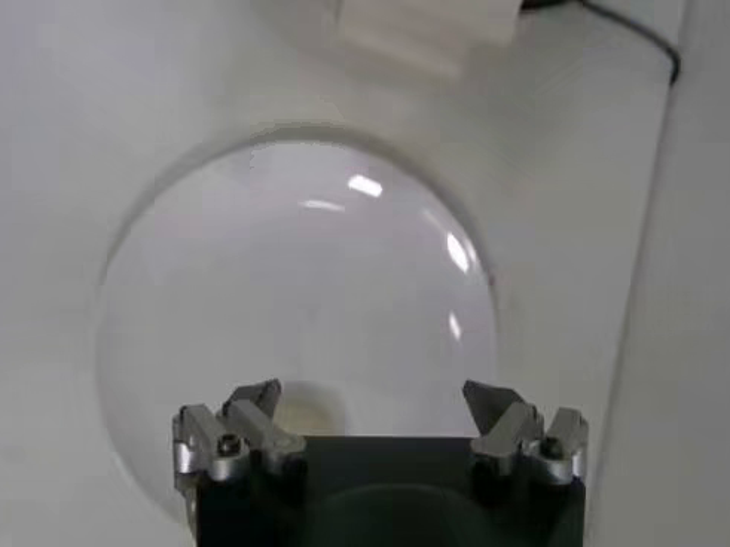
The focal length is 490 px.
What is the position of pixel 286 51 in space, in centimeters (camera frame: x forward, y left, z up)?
(39.4, 6.5, 18.1)

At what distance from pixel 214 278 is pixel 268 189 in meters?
0.081

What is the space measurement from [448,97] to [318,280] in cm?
19.6

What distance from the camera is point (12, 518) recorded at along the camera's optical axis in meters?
0.343

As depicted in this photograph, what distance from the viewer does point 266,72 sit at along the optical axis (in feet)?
1.279

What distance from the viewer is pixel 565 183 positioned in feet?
1.496

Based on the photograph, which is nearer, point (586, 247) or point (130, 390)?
point (130, 390)

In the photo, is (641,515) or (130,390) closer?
(130,390)

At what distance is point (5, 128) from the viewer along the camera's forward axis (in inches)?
13.51

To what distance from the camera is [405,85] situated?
16.44 inches

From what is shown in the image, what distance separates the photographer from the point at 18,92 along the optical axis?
345 millimetres

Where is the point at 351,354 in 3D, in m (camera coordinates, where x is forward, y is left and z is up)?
(0.405, 0.012, -0.067)

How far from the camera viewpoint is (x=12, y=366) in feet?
1.127

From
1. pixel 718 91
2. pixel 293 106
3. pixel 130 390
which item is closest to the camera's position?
pixel 130 390

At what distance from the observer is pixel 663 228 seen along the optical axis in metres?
0.459

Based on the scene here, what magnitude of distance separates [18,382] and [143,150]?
0.194 m

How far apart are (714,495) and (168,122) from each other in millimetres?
488

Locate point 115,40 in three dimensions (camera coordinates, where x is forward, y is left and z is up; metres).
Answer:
(0.362, 0.190, 0.177)

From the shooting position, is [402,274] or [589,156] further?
[589,156]

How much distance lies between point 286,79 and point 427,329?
0.781ft

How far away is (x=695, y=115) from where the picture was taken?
456 millimetres

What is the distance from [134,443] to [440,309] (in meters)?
0.263

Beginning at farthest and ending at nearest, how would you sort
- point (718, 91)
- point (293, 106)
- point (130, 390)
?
point (718, 91) > point (293, 106) > point (130, 390)
